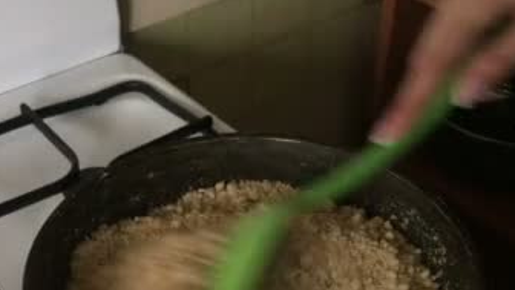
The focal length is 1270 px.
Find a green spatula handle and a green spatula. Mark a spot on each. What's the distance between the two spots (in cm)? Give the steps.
Green spatula handle: pixel (374, 158), depth ≈ 80.4 cm
Green spatula: pixel (279, 217), depth ≈ 81.1 cm
Difference across the image ≈ 7.0 cm
Depth difference = 81.1 - 80.4 = 0.7 cm
Straight-line distance = √(difference across the image² + depth difference²) = √(7.0² + 0.7²) = 7.0 cm
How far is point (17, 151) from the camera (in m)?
1.012
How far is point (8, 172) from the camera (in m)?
0.990
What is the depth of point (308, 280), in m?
0.878
